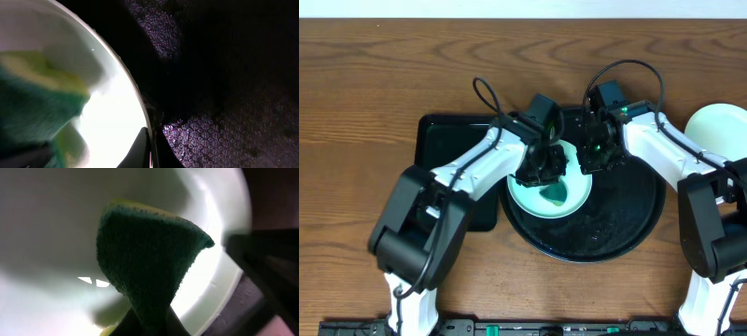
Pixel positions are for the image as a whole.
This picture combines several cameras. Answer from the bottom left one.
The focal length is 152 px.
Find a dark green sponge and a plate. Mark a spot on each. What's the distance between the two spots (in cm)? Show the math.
Dark green sponge: at (149, 256), depth: about 6.5 cm
Plate: at (42, 219), depth: about 7.0 cm
Offset across the image: about 5.3 cm
Depth offset = 7.0 - 6.5 = 0.5 cm
Total distance = sqrt(offset across the image^2 + depth offset^2) = sqrt(5.3^2 + 0.5^2) = 5.3 cm
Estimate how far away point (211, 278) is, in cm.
13.5
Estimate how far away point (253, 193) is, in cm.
12.3
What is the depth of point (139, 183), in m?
0.081
